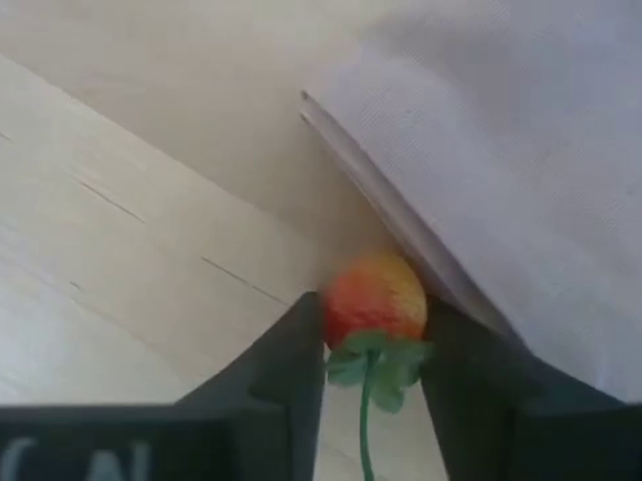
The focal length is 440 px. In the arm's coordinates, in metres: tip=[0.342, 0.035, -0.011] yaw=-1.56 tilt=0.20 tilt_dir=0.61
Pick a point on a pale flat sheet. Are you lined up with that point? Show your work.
Pale flat sheet: at (581, 174)
Going straight down, the gripper lands at: (380, 315)
Error right in the picture ≈ 0.037 m
Error up in the picture ≈ 0.036 m
Picture right, in the arm's axes = (cos(yaw), sin(yaw)) = (cos(-1.56), sin(-1.56)) = (0.011, -1.000)
Picture up, in the arm's axes = (-sin(yaw), cos(yaw)) = (1.000, 0.011)
Move = error right × picture right + error up × picture up = 0.037 × (0.011, -1.000) + 0.036 × (1.000, 0.011) = (0.036, -0.037) m
Target = tip + move = (0.342, 0.035) + (0.036, -0.037) = (0.378, -0.002) m
Length of the move = √(0.036² + (-0.037)²) = 0.052 m
Lined up (within 0.02 m)? 0.052 ≥ 0.02, so no
